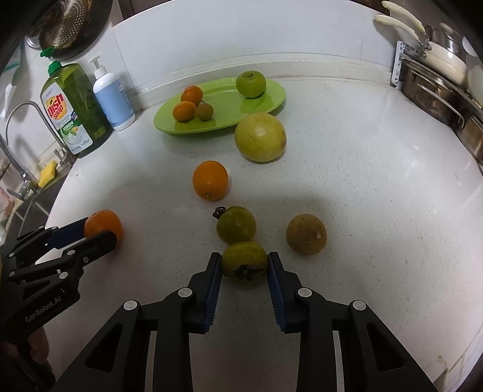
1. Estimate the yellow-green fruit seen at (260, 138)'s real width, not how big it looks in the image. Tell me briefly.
5 cm, roughly.
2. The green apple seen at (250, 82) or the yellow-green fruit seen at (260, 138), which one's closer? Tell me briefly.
The yellow-green fruit, I think.
